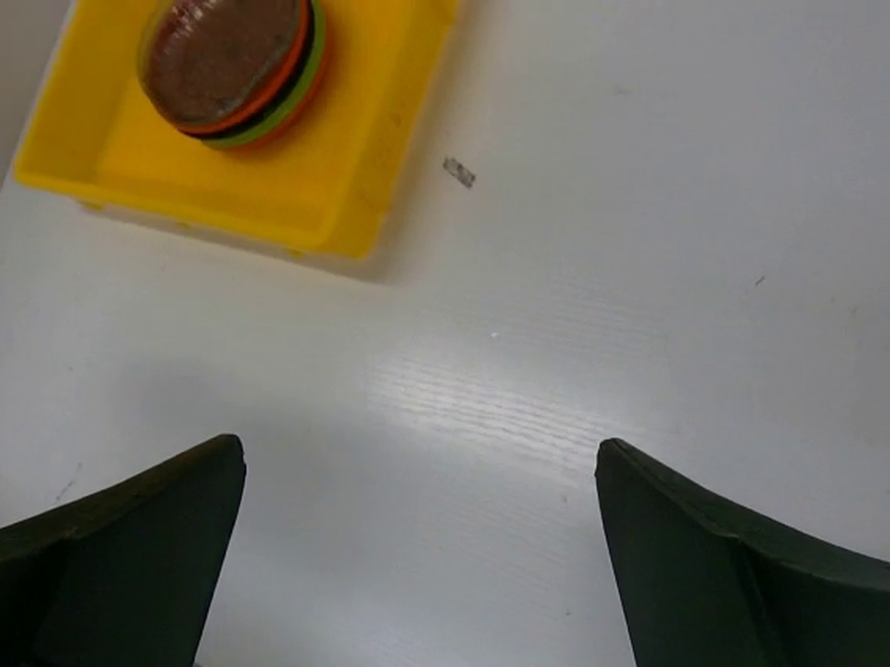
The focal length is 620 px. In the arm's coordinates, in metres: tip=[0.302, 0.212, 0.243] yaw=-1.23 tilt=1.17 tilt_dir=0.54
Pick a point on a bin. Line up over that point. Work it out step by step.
Bin: pixel (346, 173)
Going straight down, the gripper lands at: (601, 498)
Offset right in the picture ≈ -0.134 m
Offset up in the picture ≈ 0.200 m
Picture right, in the arm's axes = (cos(yaw), sin(yaw)) = (cos(-1.23), sin(-1.23)) = (0.334, -0.942)
Picture up, in the arm's axes = (-sin(yaw), cos(yaw)) = (0.942, 0.334)
Move = offset right * picture right + offset up * picture up = -0.134 * (0.334, -0.942) + 0.200 * (0.942, 0.334) = (0.144, 0.193) m
Goal = tip + move = (0.302, 0.212) + (0.144, 0.193) = (0.446, 0.405) m
Length of the move = sqrt(0.144^2 + 0.193^2) = 0.241 m
Already lined up (within 0.02 m)? 0.241 >= 0.02, so no
